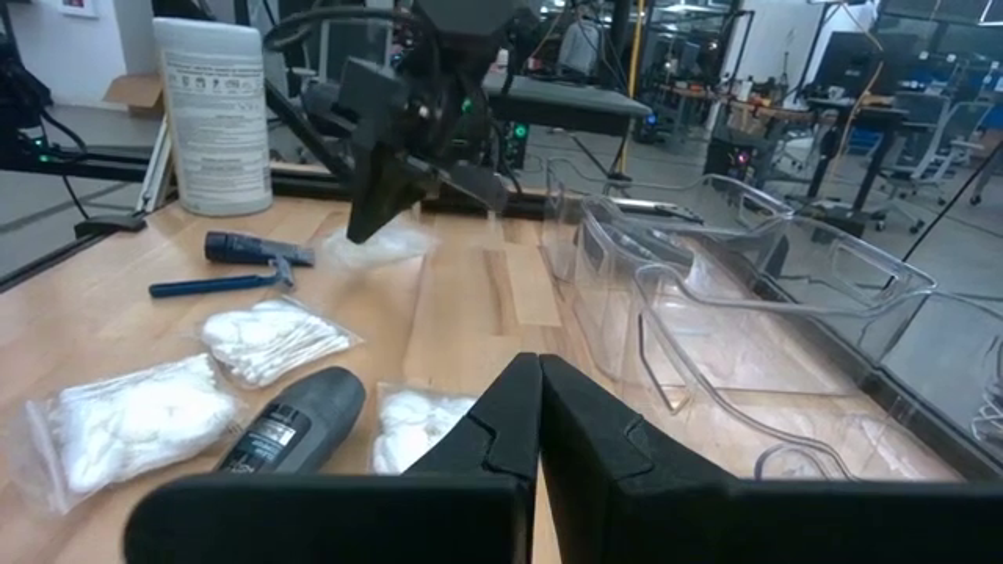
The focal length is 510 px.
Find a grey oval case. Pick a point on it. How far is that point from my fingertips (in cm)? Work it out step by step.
Where the fingertips would meet: at (546, 372), depth ≈ 10.9 cm
Grey oval case: at (290, 423), depth ≈ 26.1 cm
Ahead = object depth − fingertip depth = 26.1 − 10.9 = 15.2 cm
Right of the fingertips ≈ -11.7 cm
Down from the fingertips ≈ 5.3 cm
Distance = √(ahead² + right² + down²) = √(15.2² + (-11.7)² + 5.3²) = 19.9 cm
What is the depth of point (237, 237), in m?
0.503
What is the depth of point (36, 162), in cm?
67.8
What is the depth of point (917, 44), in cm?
430.2
